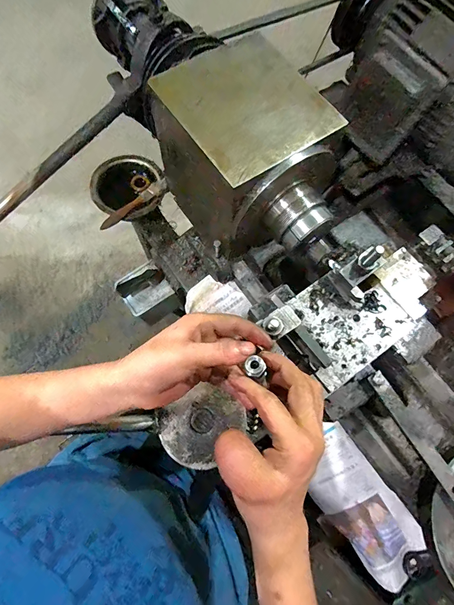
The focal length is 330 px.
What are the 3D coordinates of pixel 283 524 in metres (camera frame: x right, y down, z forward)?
(0.041, 0.160, 0.238)

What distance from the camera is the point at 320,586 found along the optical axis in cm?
99.9

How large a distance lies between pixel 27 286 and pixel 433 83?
4.870 ft

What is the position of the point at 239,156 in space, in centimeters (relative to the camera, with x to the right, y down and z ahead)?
(1.3, -15.1, 34.2)

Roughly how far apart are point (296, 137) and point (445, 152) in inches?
12.09

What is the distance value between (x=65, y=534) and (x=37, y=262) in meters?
1.40

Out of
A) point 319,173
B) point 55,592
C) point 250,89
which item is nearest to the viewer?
point 55,592

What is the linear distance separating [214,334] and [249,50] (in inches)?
13.18

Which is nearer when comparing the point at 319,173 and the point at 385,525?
the point at 385,525

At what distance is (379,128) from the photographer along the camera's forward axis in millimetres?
510

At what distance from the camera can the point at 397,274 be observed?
0.46 meters

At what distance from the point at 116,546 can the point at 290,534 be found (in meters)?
0.14

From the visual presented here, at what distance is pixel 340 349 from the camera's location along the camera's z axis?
380 millimetres

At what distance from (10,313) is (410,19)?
149.1cm

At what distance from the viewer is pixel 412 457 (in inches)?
16.85

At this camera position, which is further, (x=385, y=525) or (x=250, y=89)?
(x=385, y=525)

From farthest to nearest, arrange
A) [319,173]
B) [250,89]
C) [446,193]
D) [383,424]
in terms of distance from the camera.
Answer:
[446,193] > [319,173] > [383,424] > [250,89]

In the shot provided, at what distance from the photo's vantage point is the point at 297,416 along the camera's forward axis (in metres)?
0.26

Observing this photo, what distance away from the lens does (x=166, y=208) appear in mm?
657

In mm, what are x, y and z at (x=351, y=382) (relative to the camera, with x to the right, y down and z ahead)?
(159, 103, 422)

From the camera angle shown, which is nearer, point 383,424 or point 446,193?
point 383,424

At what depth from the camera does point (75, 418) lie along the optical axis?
29.6 centimetres

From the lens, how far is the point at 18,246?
1379 millimetres
